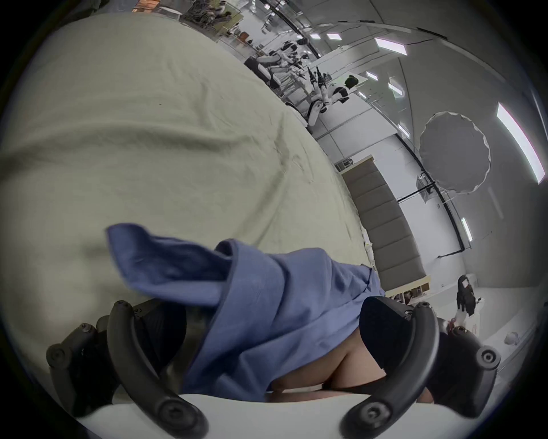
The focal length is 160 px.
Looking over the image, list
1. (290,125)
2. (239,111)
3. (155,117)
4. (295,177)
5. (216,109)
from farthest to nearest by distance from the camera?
(290,125), (295,177), (239,111), (216,109), (155,117)

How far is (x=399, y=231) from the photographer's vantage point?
93.5cm

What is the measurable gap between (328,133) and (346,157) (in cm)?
95.3

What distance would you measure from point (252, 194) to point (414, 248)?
1194mm

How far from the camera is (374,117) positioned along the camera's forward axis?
2516 mm

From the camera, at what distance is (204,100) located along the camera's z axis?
190mm

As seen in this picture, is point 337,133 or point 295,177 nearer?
point 295,177

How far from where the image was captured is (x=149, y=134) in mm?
104

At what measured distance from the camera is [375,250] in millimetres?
1019

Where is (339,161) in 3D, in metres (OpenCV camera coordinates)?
(1.264, -1.137, 2.842)

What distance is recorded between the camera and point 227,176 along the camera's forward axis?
0.551 ft

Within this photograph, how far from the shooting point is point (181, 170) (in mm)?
123

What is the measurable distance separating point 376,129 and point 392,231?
2.63 m

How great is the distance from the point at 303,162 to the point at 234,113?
10.69 inches

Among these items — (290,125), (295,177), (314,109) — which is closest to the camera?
(295,177)

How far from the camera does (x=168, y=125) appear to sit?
4.87 inches

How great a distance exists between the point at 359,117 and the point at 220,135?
3.91 metres

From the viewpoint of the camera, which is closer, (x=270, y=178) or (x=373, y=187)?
(x=270, y=178)

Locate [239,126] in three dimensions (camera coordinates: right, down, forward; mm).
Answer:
(-57, -157, 240)

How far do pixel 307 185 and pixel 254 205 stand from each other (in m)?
0.24

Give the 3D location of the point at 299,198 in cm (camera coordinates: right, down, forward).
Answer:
(5.0, -4.2, 30.8)

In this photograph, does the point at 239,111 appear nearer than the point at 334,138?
Yes

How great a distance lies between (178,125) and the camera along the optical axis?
135 mm
